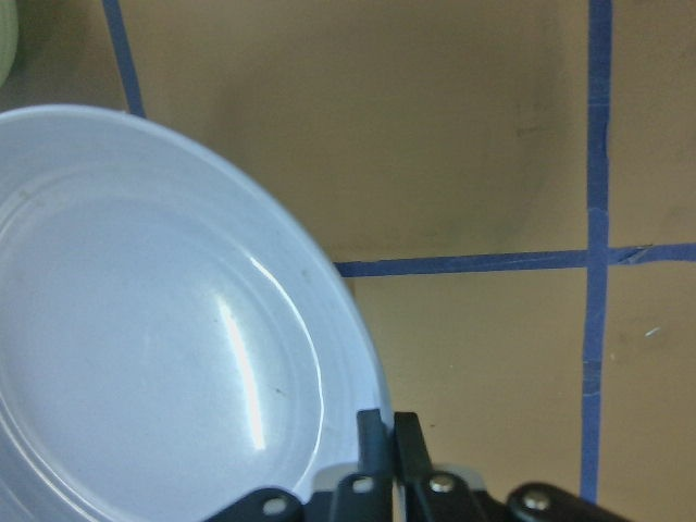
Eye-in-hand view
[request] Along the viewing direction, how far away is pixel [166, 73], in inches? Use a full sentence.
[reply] The camera is separated from pixel [166, 73] by 11 inches.
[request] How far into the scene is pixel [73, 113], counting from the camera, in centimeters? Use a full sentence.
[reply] Looking through the camera, pixel [73, 113] is about 16 centimeters away.
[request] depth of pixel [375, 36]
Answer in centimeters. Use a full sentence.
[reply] Looking through the camera, pixel [375, 36] is about 25 centimeters away.
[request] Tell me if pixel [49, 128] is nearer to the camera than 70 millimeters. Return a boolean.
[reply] False
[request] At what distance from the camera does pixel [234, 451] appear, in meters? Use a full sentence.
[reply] Pixel [234, 451] is at a depth of 0.19 meters.
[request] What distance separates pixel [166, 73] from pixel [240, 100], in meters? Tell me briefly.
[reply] Straight-line distance, pixel [166, 73] to pixel [240, 100]: 0.04 meters.
